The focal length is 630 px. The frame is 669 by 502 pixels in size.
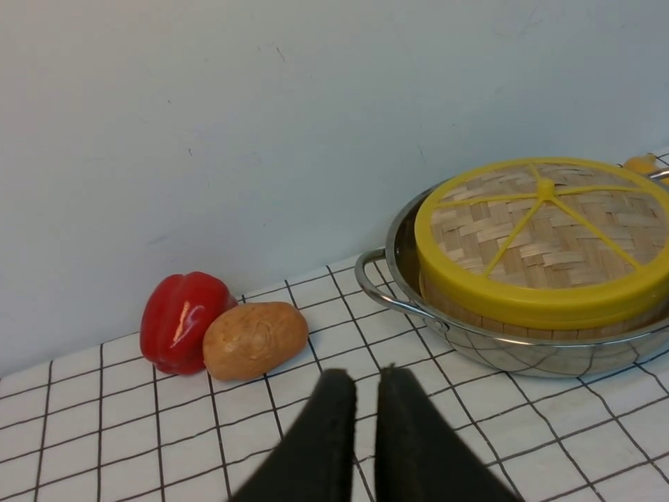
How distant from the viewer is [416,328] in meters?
0.567

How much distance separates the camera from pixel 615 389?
47.6cm

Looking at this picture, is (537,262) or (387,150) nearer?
(537,262)

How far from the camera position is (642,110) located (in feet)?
2.443

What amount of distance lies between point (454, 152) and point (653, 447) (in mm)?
361

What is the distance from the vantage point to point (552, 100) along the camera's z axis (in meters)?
0.689

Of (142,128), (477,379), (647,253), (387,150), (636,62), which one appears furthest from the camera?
(636,62)

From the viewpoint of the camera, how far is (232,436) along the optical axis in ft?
1.635

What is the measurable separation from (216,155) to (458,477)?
1.763 ft

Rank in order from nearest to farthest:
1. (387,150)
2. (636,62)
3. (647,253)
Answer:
(647,253), (387,150), (636,62)

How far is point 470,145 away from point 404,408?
0.617 meters

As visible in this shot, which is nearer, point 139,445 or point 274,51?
point 139,445

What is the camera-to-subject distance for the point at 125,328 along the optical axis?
2.120 feet

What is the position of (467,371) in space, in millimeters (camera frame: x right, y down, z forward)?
(110, 99, 515)

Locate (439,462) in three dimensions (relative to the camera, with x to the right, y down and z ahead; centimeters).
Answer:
(1.4, 2.8, 8.2)

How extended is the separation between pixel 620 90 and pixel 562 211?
300 mm

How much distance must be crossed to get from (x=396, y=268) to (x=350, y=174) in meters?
0.158

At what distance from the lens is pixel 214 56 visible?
543mm

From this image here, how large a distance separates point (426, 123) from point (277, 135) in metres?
0.159

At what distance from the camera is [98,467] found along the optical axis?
1.626 feet

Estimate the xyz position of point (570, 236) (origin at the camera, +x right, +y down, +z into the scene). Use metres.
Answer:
(0.182, -0.011, 0.481)

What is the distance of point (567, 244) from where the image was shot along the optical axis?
1.567ft
